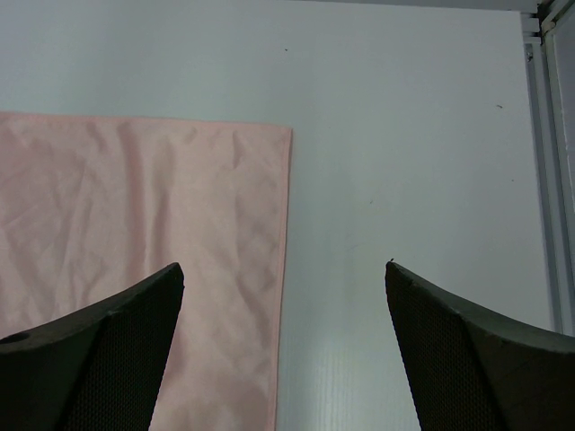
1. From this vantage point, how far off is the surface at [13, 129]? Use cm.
approx. 41.0 cm
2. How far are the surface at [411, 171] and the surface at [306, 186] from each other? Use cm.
approx. 11.7 cm
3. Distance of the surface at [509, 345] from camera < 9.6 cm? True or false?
true
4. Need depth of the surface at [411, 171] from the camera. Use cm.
approx. 38.5 cm
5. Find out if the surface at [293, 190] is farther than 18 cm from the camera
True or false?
true
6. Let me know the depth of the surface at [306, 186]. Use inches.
approx. 15.1 in
